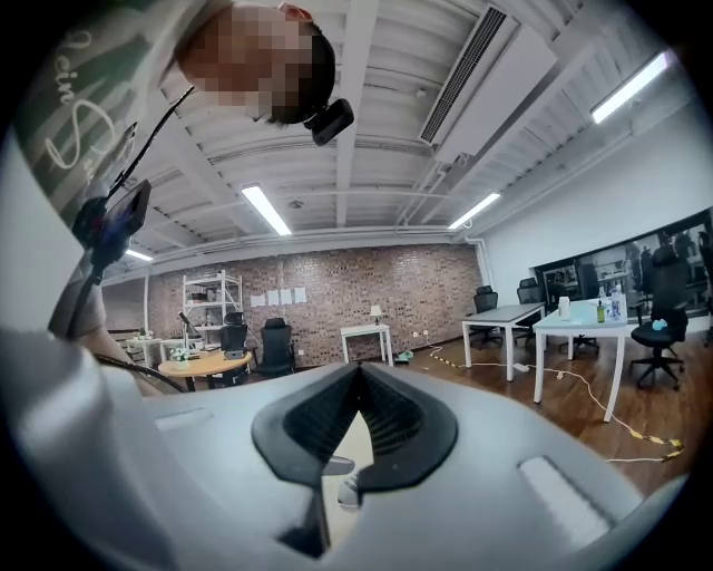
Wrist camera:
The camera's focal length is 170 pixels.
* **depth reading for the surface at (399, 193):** 2.0 m
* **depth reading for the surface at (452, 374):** 2.0 m
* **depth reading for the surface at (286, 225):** 2.2 m
